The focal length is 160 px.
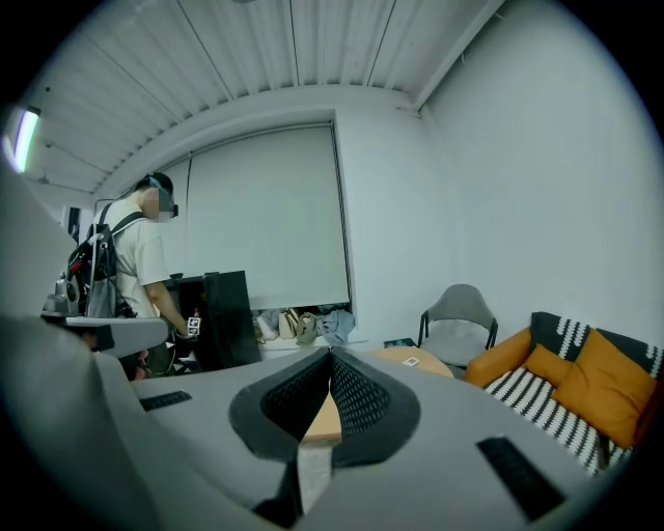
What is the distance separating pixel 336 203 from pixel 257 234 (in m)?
0.851

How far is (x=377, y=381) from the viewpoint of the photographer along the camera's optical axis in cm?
6.7

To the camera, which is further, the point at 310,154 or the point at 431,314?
the point at 310,154

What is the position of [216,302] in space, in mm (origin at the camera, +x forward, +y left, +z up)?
(815, 700, -207)

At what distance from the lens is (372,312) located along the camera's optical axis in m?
1.362

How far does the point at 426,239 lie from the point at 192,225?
8.289 ft

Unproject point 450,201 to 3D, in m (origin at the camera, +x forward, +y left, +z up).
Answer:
(1.329, -1.222, 0.686)

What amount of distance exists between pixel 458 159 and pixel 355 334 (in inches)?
78.08

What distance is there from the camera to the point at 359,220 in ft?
4.360

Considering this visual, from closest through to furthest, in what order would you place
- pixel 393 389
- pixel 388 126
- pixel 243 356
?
pixel 393 389 → pixel 243 356 → pixel 388 126

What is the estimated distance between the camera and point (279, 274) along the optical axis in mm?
1496

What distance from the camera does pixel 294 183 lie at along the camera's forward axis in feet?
4.856

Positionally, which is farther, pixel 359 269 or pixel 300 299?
pixel 300 299

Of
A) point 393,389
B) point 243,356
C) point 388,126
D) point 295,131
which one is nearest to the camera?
point 393,389

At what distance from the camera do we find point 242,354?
963mm

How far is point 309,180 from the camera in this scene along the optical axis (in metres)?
1.491

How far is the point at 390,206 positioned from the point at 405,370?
149.4 cm

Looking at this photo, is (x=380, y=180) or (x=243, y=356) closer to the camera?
(x=243, y=356)

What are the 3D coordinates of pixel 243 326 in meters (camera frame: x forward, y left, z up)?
(1.042, 0.661, -0.432)

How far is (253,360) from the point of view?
1087mm

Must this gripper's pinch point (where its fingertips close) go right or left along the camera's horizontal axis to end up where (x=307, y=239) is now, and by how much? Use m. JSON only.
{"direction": "left", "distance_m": 0.233}

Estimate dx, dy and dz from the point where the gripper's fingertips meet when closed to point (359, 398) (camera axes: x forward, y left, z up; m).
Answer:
(-0.033, -0.022, -0.021)

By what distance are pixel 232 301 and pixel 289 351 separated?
703 mm

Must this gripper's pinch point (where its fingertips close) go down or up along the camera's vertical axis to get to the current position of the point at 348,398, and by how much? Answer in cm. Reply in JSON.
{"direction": "down", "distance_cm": 3.0}

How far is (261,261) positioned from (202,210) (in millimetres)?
976

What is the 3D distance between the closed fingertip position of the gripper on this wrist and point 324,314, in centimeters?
173.1

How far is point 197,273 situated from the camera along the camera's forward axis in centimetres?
143.7
